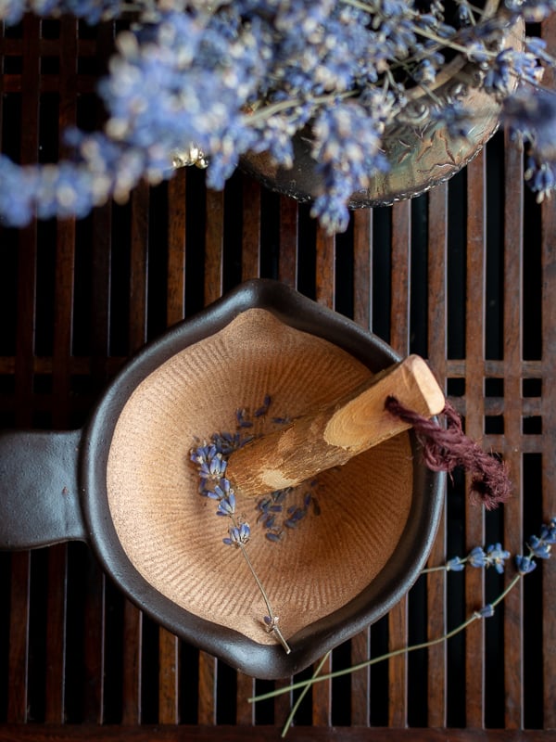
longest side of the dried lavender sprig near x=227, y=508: 8 cm.
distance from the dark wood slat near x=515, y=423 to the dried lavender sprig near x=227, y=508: 12 cm.
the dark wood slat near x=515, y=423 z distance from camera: 42 cm.
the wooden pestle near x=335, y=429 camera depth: 33 cm.
